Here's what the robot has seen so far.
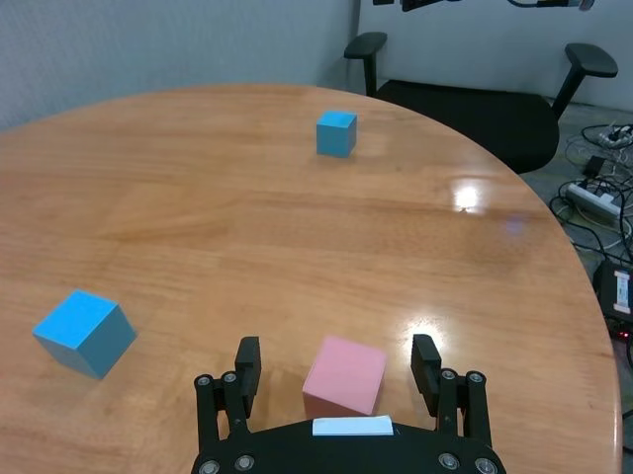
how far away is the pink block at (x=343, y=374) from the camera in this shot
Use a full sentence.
In this image, the depth of the pink block at (x=343, y=374) is roughly 16.6 cm.
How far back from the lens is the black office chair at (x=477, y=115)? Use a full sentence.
The estimated depth of the black office chair at (x=477, y=115) from the camera is 112.1 cm.
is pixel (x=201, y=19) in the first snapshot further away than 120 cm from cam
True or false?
False.
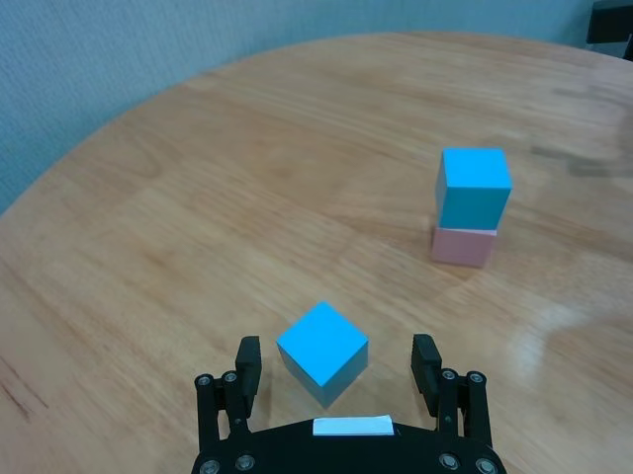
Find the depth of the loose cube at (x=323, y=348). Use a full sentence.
The loose cube at (x=323, y=348) appears at a camera distance of 17.1 cm.
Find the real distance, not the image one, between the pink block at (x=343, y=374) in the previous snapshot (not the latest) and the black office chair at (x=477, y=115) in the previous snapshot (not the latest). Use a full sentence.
The actual distance between the pink block at (x=343, y=374) in the previous snapshot (not the latest) and the black office chair at (x=477, y=115) in the previous snapshot (not the latest) is close to 114.5 cm.
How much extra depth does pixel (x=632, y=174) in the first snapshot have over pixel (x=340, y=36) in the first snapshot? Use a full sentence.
From the viewpoint, pixel (x=632, y=174) in the first snapshot is farther than pixel (x=340, y=36) in the first snapshot by approximately 41.1 cm.
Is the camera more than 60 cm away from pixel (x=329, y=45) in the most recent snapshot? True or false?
False.
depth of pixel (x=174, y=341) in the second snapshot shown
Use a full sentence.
Pixel (x=174, y=341) in the second snapshot shown lies at roughly 21.4 cm from the camera.
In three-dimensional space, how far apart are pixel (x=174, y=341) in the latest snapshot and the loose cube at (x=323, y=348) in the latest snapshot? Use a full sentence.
The direct distance between pixel (x=174, y=341) in the latest snapshot and the loose cube at (x=323, y=348) in the latest snapshot works out to 9.2 cm.
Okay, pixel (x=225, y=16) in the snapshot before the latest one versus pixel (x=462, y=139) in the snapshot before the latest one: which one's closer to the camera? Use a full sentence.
Out of pixel (x=225, y=16) in the snapshot before the latest one and pixel (x=462, y=139) in the snapshot before the latest one, closest to the camera is pixel (x=462, y=139) in the snapshot before the latest one.
